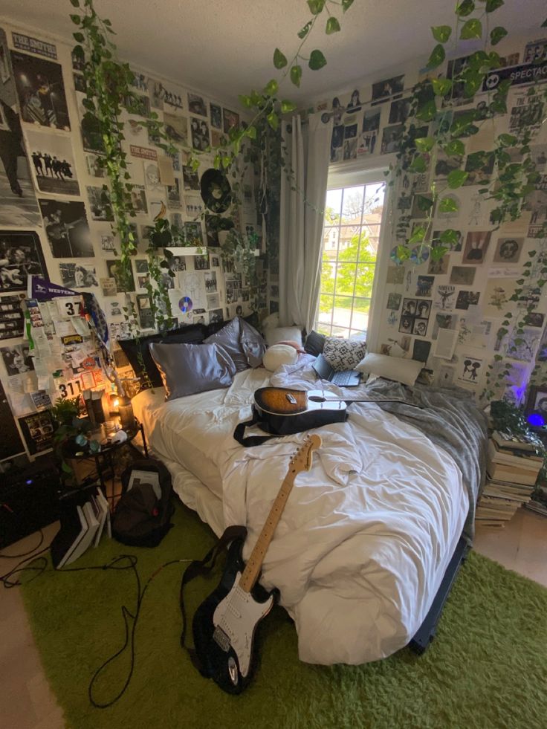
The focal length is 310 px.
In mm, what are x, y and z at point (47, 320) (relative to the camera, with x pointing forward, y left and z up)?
(1705, 1242, 241)

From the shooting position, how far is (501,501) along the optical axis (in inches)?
65.6

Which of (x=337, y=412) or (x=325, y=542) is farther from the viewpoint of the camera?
(x=337, y=412)

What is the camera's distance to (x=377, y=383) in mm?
2023

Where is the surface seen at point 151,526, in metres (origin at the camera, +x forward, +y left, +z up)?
(1.59, 0.63, -0.83)

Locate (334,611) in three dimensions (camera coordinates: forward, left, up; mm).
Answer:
(956, -187, -764)

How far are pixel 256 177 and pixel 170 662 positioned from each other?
10.1 feet

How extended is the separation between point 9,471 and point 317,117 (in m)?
2.94

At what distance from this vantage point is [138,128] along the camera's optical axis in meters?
1.87

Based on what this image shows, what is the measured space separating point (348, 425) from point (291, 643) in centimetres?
89

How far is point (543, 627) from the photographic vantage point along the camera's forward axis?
123 cm

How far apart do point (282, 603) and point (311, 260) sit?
220 centimetres

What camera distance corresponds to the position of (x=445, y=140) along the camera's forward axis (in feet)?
5.79

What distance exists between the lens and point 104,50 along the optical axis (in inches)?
62.4

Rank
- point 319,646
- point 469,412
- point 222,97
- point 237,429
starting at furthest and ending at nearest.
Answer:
1. point 222,97
2. point 469,412
3. point 237,429
4. point 319,646

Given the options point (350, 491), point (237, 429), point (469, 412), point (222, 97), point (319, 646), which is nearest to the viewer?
point (319, 646)

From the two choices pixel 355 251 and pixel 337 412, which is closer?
pixel 337 412

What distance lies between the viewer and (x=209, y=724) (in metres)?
0.97

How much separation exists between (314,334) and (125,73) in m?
1.96

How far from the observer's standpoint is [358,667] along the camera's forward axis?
1105 mm

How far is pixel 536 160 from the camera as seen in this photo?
1.57 meters

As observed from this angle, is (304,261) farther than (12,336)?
Yes

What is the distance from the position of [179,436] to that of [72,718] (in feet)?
3.31
